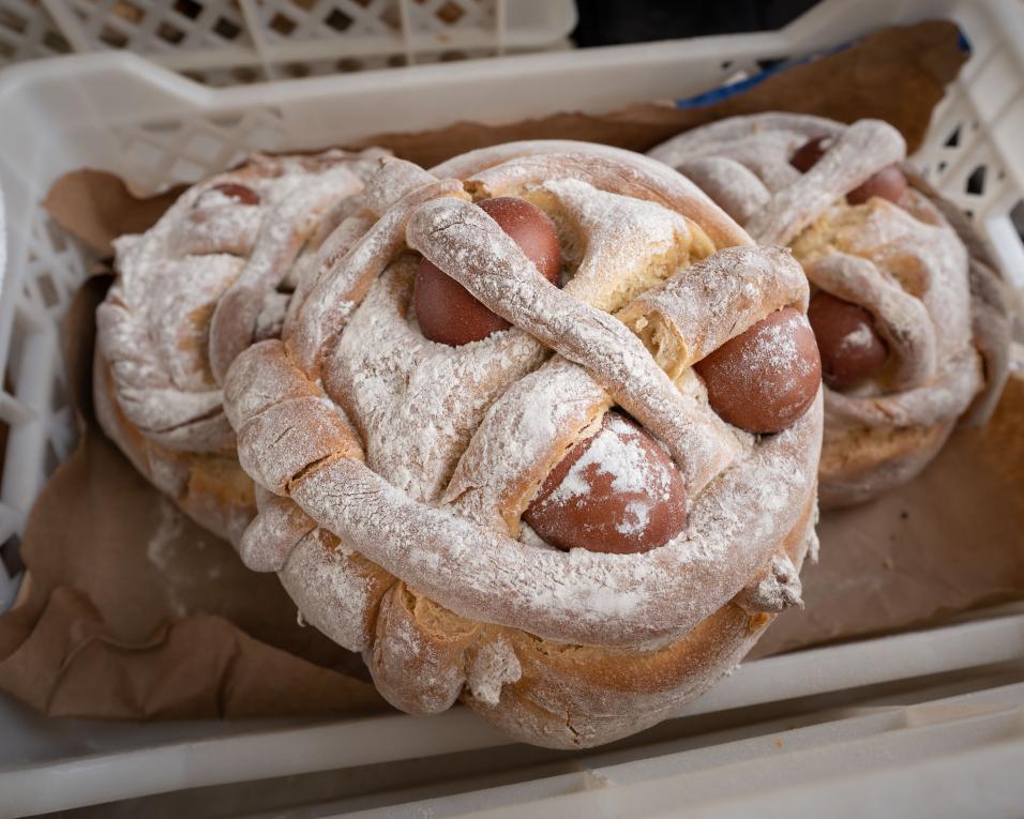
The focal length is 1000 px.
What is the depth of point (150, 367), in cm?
47.3
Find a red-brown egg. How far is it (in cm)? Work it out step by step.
Position in the image: (611, 493)
Edge pixels: (525, 520), (677, 473)
Size in the image = sqrt((677 - 525)^2 + (520 - 473)^2) = 159 px
Real size: about 5.2 cm
Distance = focal length * real size / size in the image = 1000 * 5.2 / 159 = 32.7 cm
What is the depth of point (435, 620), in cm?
34.4
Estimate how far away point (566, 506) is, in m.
0.328
